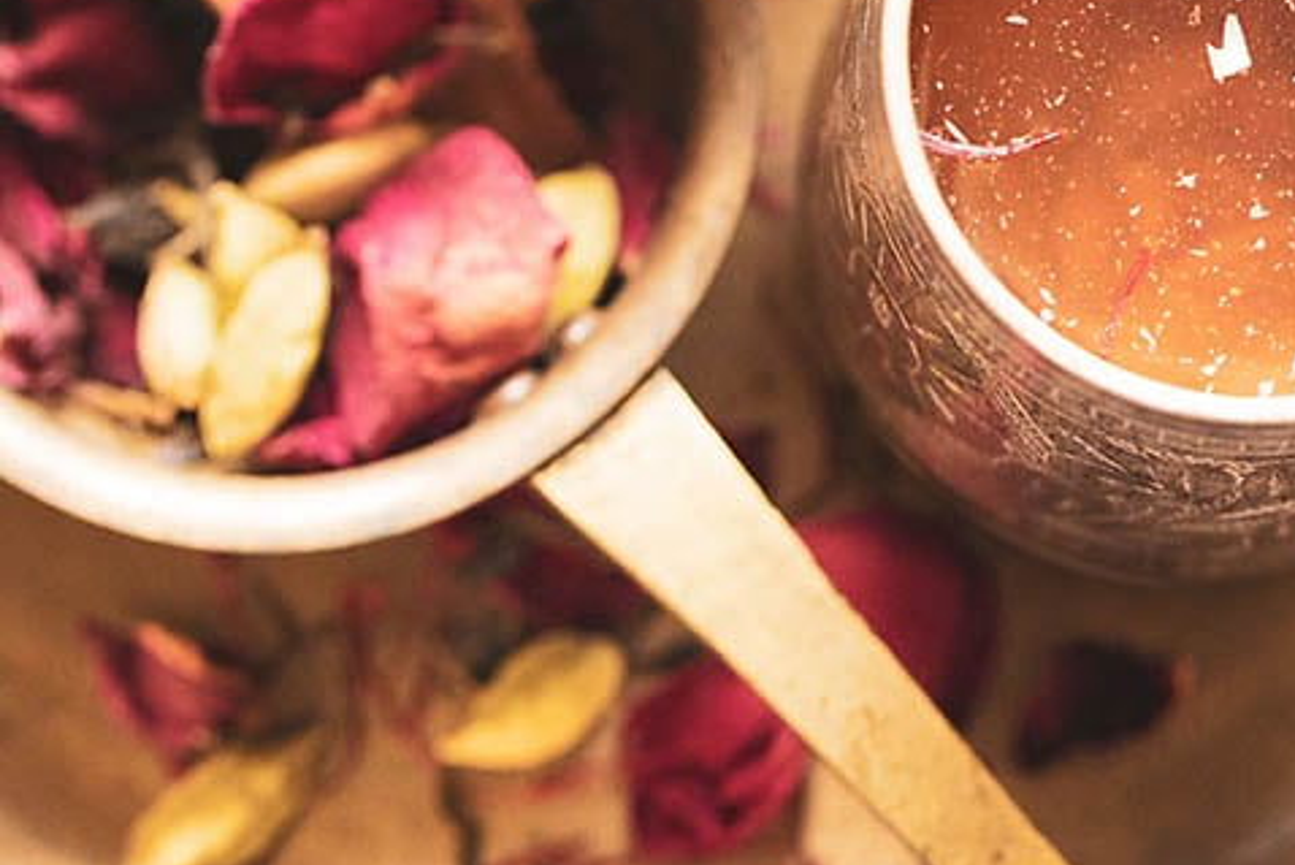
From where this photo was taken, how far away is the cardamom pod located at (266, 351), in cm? approx. 39.1 cm
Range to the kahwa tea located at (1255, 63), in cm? approx. 37.2 cm
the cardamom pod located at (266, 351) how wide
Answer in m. approx. 0.009 m
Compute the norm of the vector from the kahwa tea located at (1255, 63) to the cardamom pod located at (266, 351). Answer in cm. approx. 9.5 cm
